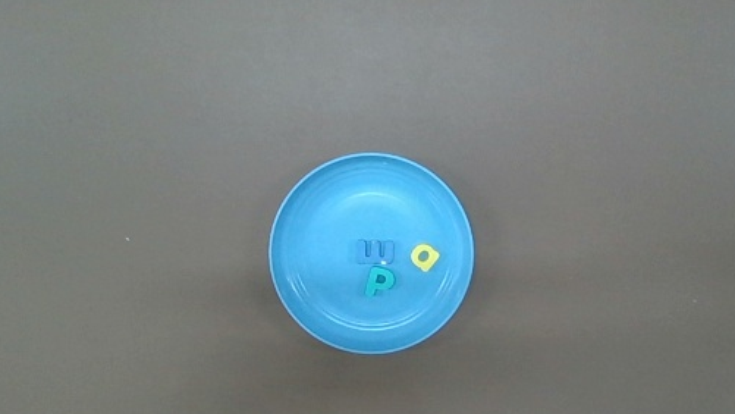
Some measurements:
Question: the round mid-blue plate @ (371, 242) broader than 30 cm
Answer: nope

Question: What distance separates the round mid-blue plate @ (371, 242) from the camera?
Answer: Estimated at 56.6 cm.

